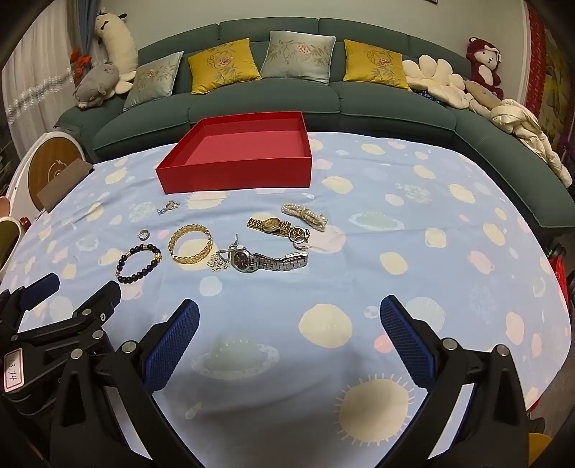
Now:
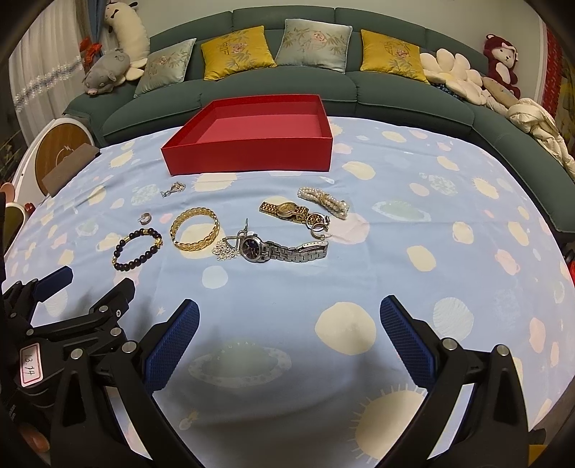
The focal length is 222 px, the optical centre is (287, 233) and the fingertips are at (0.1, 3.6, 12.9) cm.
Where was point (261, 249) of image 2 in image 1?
[250, 261]
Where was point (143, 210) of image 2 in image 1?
[141, 227]
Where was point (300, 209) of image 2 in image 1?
[283, 224]
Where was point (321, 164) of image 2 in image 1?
[302, 181]
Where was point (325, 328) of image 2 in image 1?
[307, 326]
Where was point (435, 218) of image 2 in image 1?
[408, 226]
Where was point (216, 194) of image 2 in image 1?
[208, 212]
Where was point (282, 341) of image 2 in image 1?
[271, 338]
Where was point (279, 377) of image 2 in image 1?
[269, 369]
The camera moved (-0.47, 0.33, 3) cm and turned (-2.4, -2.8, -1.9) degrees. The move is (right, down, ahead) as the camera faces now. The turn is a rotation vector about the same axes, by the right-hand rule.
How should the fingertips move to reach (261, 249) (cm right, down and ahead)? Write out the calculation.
In image 1: (250, 261)
Lens distortion: small
Corrected for the turn = (250, 261) rotated by (2.4, 2.8, 1.9) degrees = (260, 250)
Shift in x = 260 - 261 = -1 px, too small to triangulate
Estimated depth: about 19.3 cm
Right of the camera = (x - centre x) * depth / focal length = (261 - 287) * 19.3 / 222 = -2.3 cm
Down from the camera = (y - centre y) * depth / focal length = (249 - 233) * 19.3 / 222 = 1.4 cm
Offset = (right, down, depth) - fingertips = (-2.3, 1.4, 19.3) - (0.1, 3.6, 12.9) = (-2.4, -2.2, 6.4) cm
Would closing now pinch that exact spot? no
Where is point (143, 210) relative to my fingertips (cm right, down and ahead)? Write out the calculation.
In image 1: (141, 227)
Lens distortion: too large to triangulate
Estimated depth: about 25.4 cm
Right of the camera: about -19.6 cm
Down from the camera: about -3.1 cm
Offset = (right, down, depth) - fingertips = (-19.6, -3.1, 25.4) - (0.1, 3.6, 12.9) = (-19.7, -6.7, 12.5) cm
Would closing now pinch that exact spot? no
